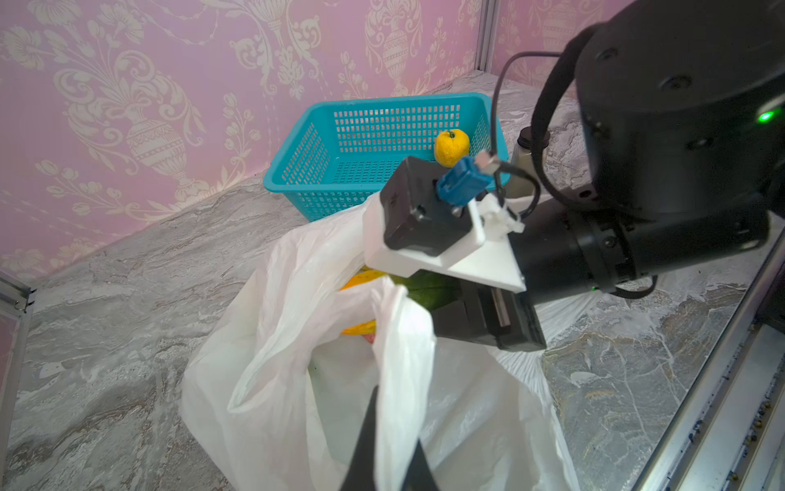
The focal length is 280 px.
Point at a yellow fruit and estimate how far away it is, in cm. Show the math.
Pixel: (451, 145)
Opposite edges: (434, 149), (469, 147)
Apparent span = √((469 - 434)² + (149 - 147)²) = 35 px
Physical span ≈ 6.2 cm
Depth = focal length × physical span / apparent span = 280 × 6.2 / 35 = 49.6 cm
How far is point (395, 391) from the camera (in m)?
0.081
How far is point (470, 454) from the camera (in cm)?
26.5
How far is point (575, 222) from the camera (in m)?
0.150
